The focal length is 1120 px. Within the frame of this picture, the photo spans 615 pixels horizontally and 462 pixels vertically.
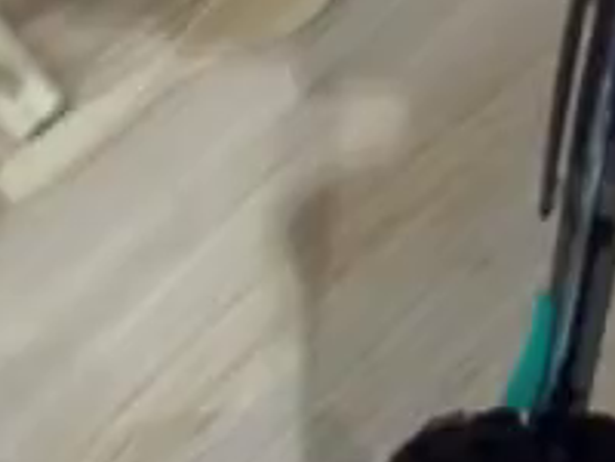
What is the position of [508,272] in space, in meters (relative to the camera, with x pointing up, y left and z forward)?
(-0.012, -0.057, 0.316)

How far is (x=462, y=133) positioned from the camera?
1.032 feet

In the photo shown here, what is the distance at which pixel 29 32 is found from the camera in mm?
318

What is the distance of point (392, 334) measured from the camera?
0.318 metres

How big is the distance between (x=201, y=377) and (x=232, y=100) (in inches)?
3.10

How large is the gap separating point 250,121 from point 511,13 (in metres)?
0.077

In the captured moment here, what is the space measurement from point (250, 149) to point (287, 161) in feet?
0.036

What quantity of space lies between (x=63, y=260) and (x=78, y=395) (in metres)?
0.040

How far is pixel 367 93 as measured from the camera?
315 mm

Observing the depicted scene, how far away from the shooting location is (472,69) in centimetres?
31.4

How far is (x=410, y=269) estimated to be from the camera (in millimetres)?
317

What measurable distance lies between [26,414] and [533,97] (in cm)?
17.0

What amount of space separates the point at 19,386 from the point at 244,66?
11.2 centimetres

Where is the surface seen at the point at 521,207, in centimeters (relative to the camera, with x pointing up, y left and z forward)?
(0.6, -6.0, 31.5)

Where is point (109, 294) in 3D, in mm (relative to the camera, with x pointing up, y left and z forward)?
(-18, 57, 321)

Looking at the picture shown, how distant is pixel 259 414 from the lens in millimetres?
320

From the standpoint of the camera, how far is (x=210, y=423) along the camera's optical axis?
0.321 metres

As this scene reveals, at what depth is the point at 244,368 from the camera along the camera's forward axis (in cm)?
32.0
